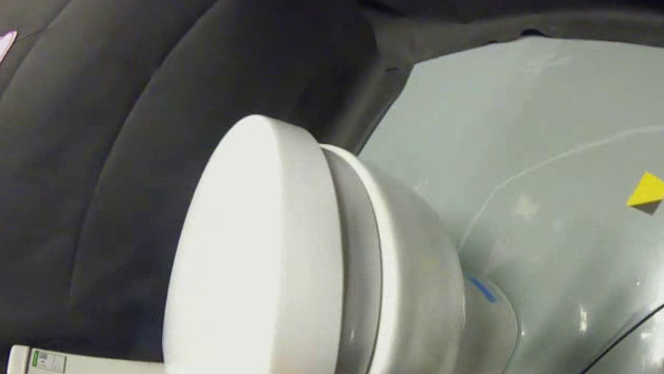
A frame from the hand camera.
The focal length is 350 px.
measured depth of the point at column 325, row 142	101 cm
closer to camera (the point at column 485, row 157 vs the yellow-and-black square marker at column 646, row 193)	the yellow-and-black square marker at column 646, row 193
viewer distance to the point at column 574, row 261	35 cm
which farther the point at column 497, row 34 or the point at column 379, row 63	the point at column 379, row 63
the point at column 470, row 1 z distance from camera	69 cm
